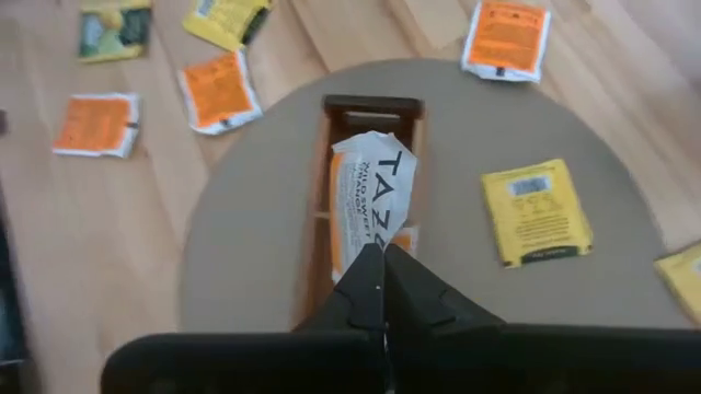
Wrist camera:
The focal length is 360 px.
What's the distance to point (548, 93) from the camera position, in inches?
Roughly 11.7 inches from the viewpoint.
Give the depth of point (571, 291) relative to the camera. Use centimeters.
Roughly 26.1 centimeters from the viewpoint.
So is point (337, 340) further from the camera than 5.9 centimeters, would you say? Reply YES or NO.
NO
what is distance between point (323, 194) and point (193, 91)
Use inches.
approx 7.0 inches
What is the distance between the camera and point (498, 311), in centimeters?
Looks like 26.4 centimeters.
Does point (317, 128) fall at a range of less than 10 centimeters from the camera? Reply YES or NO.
NO
